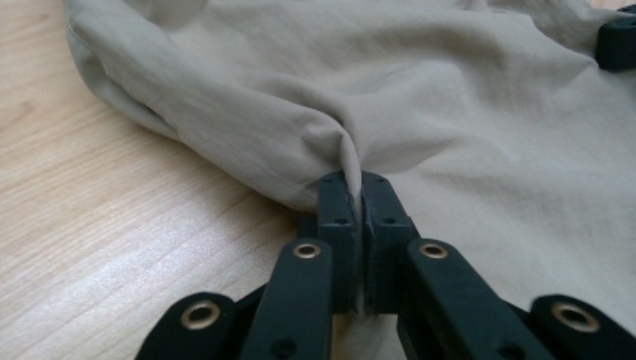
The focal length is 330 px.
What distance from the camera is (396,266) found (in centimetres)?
7.8

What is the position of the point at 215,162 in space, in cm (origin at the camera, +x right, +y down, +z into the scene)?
(-3.6, -0.6, 11.4)

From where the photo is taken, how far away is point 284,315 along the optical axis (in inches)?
2.12

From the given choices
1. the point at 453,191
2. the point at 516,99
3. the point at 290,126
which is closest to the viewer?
the point at 290,126

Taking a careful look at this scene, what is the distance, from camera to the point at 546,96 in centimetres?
14.5

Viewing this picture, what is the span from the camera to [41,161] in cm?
14.2

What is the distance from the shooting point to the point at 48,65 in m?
0.167

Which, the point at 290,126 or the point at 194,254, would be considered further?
the point at 194,254

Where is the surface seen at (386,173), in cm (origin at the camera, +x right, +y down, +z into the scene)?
(2.6, -0.3, 12.3)

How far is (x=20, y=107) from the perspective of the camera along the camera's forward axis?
6.02 inches

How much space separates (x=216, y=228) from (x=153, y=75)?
0.064 m

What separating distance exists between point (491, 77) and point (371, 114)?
0.226 ft

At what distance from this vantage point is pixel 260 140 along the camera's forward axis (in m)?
0.099

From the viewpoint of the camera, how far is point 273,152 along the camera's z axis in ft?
0.325

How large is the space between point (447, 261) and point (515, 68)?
0.113 metres

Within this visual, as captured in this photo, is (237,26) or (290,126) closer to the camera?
(290,126)

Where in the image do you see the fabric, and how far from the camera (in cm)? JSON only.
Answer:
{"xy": [450, 113], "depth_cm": 13.1}

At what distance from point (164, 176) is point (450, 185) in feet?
0.397
